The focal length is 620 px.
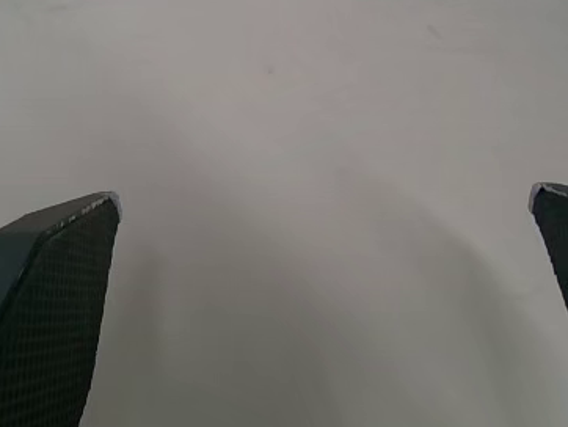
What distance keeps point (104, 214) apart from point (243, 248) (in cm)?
4.7

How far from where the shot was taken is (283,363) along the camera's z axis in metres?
0.13

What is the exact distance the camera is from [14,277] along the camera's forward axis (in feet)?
0.22

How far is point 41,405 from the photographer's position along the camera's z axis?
0.232 ft

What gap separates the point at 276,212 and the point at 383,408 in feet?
0.16

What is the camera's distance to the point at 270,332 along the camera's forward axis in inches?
5.09

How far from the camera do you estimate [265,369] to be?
125mm

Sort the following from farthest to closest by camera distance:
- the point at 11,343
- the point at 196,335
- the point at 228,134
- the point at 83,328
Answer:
the point at 228,134 → the point at 196,335 → the point at 83,328 → the point at 11,343

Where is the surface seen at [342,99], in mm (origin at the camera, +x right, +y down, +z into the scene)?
(16, -31, 164)

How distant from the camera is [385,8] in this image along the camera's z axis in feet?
0.60

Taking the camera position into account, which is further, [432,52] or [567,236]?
[432,52]

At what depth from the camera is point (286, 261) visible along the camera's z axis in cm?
13.9

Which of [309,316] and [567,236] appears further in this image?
[309,316]

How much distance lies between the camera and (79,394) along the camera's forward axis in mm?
83

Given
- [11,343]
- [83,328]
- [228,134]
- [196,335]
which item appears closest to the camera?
[11,343]

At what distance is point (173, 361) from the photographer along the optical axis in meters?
0.12

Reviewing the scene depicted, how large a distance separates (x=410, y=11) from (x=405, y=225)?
0.07m

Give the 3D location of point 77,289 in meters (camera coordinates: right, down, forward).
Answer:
(-0.027, 0.010, 0.083)

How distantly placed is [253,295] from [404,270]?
0.109 ft

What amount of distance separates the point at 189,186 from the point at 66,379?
0.07m

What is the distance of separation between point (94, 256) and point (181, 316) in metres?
0.04

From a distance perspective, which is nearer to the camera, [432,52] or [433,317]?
[433,317]

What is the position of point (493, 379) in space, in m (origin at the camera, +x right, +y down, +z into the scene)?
(0.040, 0.031, 0.122)
